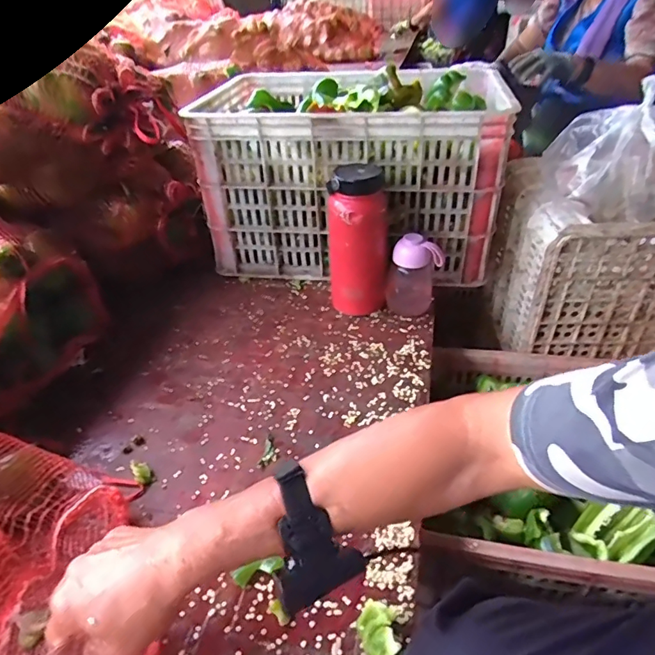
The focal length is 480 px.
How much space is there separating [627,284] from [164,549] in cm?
71.4

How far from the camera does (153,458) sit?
1.890ft

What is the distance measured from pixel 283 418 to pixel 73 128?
494 millimetres

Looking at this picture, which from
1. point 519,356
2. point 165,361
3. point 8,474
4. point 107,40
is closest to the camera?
point 8,474

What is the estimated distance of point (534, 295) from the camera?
2.531 feet

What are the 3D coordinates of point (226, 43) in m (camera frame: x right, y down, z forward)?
(-0.370, -1.041, 1.761)

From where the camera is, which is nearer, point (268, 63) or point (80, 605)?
point (80, 605)

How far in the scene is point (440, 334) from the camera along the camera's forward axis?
1295mm

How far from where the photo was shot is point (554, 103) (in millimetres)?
1451

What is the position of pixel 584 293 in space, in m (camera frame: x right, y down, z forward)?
(0.396, -0.052, 0.739)

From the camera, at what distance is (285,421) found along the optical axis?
2.020 ft

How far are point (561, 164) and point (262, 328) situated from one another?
50.6 cm

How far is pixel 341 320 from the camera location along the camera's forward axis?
2.544ft

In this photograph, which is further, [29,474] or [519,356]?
[519,356]

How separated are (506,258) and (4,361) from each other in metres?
0.804

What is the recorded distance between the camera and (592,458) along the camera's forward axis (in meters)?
0.271

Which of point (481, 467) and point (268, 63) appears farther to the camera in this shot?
point (268, 63)

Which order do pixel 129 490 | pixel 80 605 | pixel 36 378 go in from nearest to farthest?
pixel 80 605, pixel 129 490, pixel 36 378

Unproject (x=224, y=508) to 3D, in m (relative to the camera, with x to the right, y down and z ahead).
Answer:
(-0.075, 0.133, 0.351)

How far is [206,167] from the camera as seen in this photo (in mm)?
773

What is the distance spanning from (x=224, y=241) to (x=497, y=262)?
522 millimetres

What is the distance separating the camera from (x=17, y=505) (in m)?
0.458

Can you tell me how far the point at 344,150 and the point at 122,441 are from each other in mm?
513
